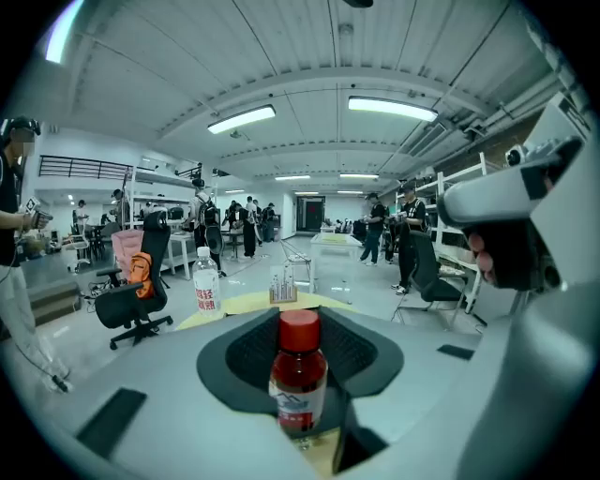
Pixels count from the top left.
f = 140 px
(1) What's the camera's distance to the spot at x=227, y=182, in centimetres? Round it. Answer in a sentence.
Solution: Looking through the camera, the spot at x=227, y=182 is about 495 centimetres away.
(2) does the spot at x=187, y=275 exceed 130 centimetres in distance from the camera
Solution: Yes.
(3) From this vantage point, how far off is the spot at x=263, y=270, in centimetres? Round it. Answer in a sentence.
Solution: The estimated depth of the spot at x=263, y=270 from the camera is 285 centimetres.
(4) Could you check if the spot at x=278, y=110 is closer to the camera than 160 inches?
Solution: Yes.
